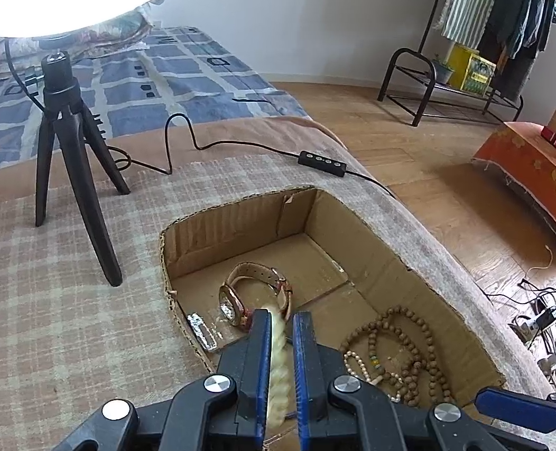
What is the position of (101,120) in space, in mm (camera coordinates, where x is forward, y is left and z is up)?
(499, 314, 189)

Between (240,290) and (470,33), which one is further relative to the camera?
(470,33)

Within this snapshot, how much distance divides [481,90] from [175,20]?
1.929 m

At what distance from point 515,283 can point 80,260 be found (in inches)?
45.17

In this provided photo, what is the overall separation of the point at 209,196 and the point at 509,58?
236.6cm

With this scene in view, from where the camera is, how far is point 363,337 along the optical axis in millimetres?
265

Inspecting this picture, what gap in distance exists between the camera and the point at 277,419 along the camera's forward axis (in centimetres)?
20.3

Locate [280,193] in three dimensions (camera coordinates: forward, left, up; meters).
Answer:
(0.297, -0.003, 0.029)

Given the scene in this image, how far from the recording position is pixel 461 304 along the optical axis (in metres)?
0.316

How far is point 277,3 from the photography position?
136.3cm

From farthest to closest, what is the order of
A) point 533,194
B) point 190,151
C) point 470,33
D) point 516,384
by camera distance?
point 470,33 → point 533,194 → point 190,151 → point 516,384

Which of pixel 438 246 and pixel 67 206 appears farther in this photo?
pixel 438 246

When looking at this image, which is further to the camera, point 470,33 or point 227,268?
point 470,33

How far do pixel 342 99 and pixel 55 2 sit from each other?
5.608 feet

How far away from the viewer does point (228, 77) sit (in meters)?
0.756

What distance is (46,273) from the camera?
25.3 cm

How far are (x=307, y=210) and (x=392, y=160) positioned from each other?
1.054 meters

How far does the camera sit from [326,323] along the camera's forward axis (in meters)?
0.270

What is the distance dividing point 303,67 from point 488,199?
1.205 meters

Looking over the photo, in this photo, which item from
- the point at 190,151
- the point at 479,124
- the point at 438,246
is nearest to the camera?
the point at 438,246

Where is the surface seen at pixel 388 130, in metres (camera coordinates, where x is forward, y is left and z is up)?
(1.487, -0.537, 0.470)

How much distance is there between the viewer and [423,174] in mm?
1229

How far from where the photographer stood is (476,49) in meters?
1.639
